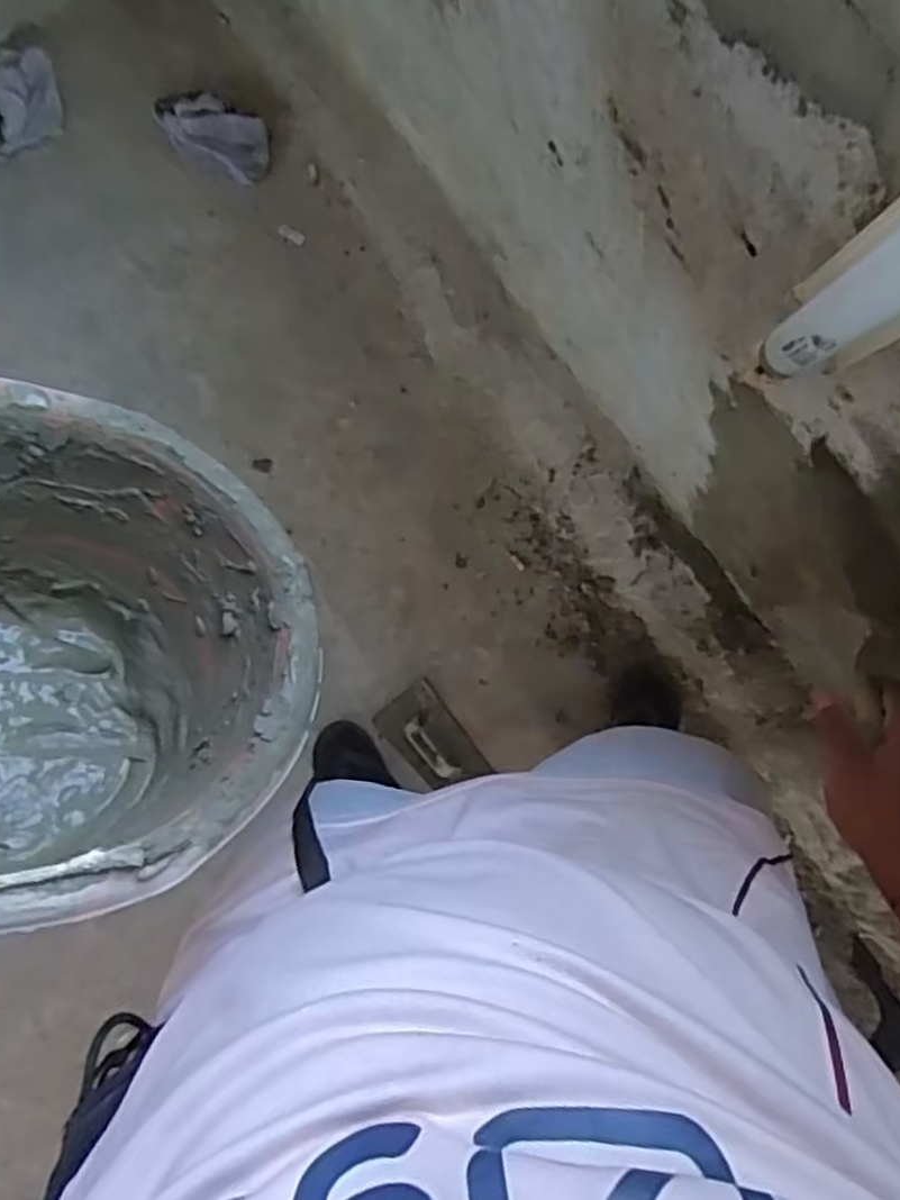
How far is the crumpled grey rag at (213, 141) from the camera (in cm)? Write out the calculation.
Endpoints: (154, 102), (270, 166)
Actual size ≈ 21.1 cm
Size in the image = √((270 - 154)² + (166 - 102)²) = 132 px
Focal length ≈ 810 px
Distance from the camera = focal length · actual size / size in the image = 810 · 21.1 / 132 = 129.5 cm
